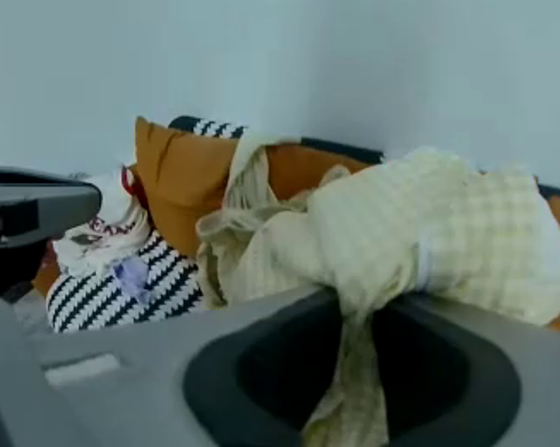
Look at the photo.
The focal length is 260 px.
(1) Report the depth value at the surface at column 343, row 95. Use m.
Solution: 0.460 m.
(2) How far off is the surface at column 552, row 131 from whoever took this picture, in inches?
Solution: 9.7 in.
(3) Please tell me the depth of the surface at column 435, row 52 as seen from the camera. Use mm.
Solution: 303 mm.
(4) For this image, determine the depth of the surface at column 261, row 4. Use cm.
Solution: 45.2 cm.
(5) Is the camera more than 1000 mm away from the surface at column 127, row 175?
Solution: Nope.
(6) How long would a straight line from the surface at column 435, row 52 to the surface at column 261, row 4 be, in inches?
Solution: 15.7 in.
